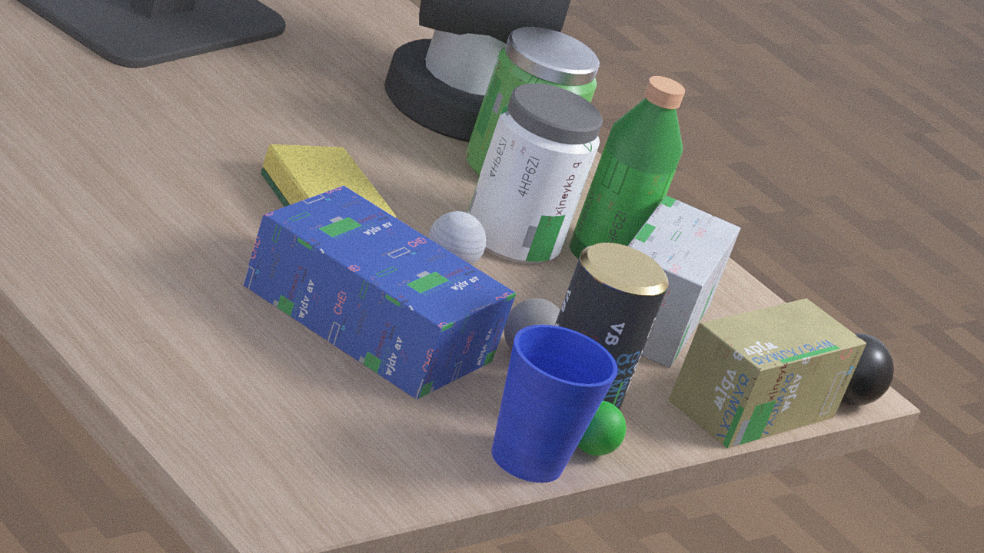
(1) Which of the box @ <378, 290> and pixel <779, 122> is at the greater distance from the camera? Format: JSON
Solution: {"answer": "pixel <779, 122>"}
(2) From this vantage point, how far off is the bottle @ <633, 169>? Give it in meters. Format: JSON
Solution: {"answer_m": 1.94}
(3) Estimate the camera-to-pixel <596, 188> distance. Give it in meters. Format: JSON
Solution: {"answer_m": 1.97}
